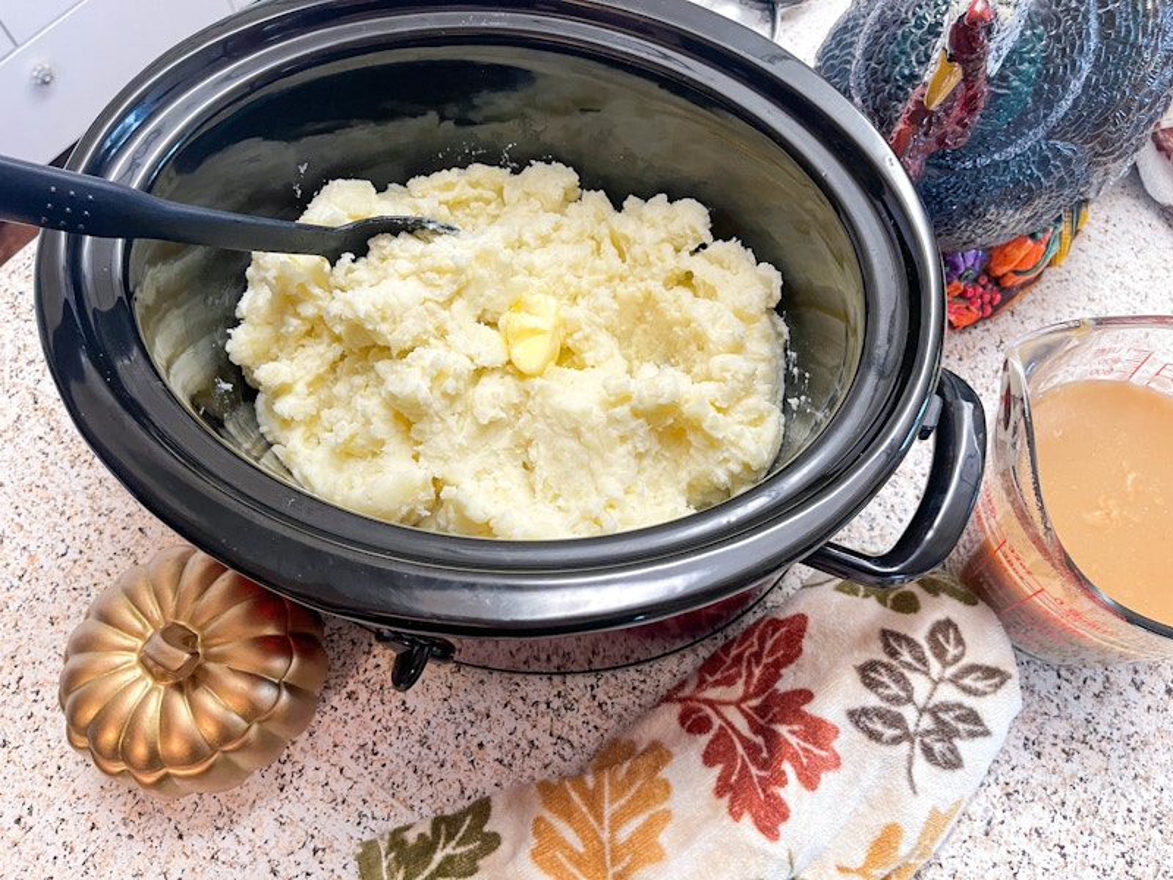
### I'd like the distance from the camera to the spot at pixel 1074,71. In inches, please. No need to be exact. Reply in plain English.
Roughly 23 inches from the viewpoint.

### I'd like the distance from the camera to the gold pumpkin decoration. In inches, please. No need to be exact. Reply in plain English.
Roughly 20 inches from the viewpoint.

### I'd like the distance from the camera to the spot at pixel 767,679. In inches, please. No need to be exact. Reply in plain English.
Roughly 22 inches from the viewpoint.

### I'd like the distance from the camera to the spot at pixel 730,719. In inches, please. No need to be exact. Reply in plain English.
Roughly 21 inches from the viewpoint.

